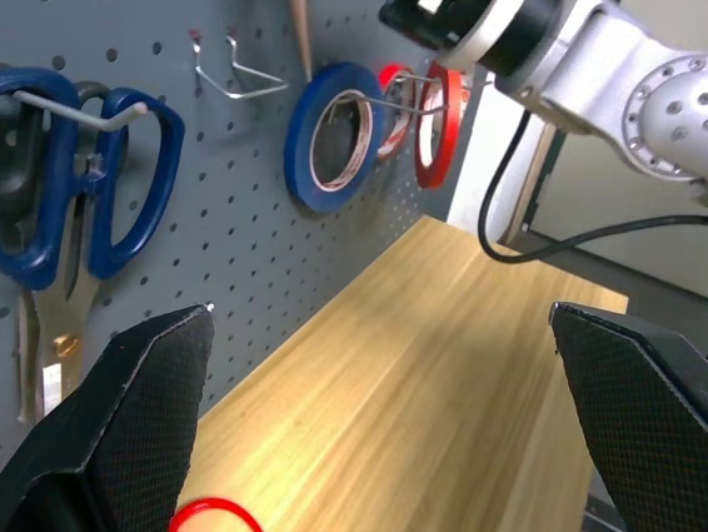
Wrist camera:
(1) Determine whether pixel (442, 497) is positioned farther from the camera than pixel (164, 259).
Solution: yes
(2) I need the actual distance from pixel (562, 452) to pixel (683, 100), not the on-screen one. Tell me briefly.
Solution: Just about 0.303m.
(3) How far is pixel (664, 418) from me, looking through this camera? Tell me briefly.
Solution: Around 0.069m.
